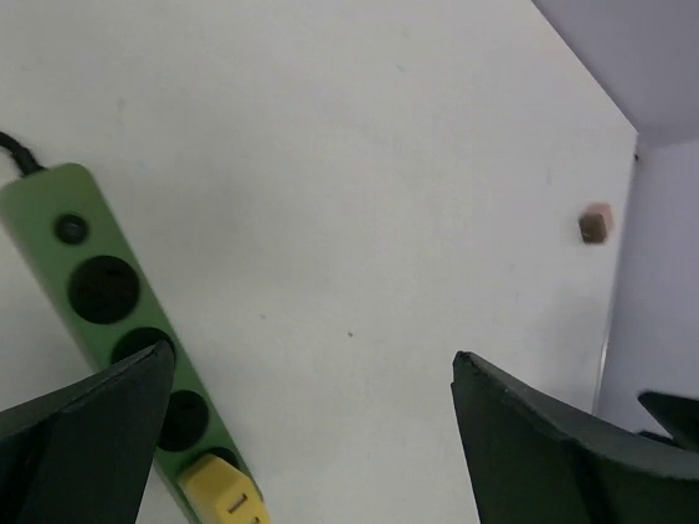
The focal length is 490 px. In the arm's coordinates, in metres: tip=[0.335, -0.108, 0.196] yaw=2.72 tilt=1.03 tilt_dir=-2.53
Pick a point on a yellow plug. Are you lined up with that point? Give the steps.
Yellow plug: pixel (224, 497)
Where the gripper would land if lowered straight down: (141, 320)
Offset right in the image ≈ 0.027 m
Offset up in the image ≈ -0.093 m
Image right, in the arm's axes = (cos(yaw), sin(yaw)) = (cos(2.72), sin(2.72)) = (-0.912, 0.409)
Image up, in the arm's axes = (-sin(yaw), cos(yaw)) = (-0.409, -0.912)
Move = offset right × image right + offset up × image up = 0.027 × (-0.912, 0.409) + (-0.093) × (-0.409, -0.912) = (0.013, 0.096) m
Target = tip + move = (0.335, -0.108) + (0.013, 0.096) = (0.348, -0.012) m
Distance to move = √(0.013² + 0.096²) = 0.097 m
Lined up (within 0.02 m)? 0.097 ≥ 0.02, so no
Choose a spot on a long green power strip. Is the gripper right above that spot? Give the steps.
Long green power strip: pixel (61, 222)
Where the gripper would land if lowered straight down: (141, 320)
Offset right in the image ≈ -0.039 m
Offset up in the image ≈ 0.051 m
Image right, in the arm's axes = (cos(yaw), sin(yaw)) = (cos(2.72), sin(2.72)) = (-0.912, 0.409)
Image up, in the arm's axes = (-sin(yaw), cos(yaw)) = (-0.409, -0.912)
Move = offset right × image right + offset up × image up = -0.039 × (-0.912, 0.409) + 0.051 × (-0.409, -0.912) = (0.015, -0.062) m
Target = tip + move = (0.335, -0.108) + (0.015, -0.062) = (0.350, -0.170) m
Distance to move = √(0.015² + (-0.062)²) = 0.064 m
Lined up (within 0.02 m)? 0.064 ≥ 0.02, so no
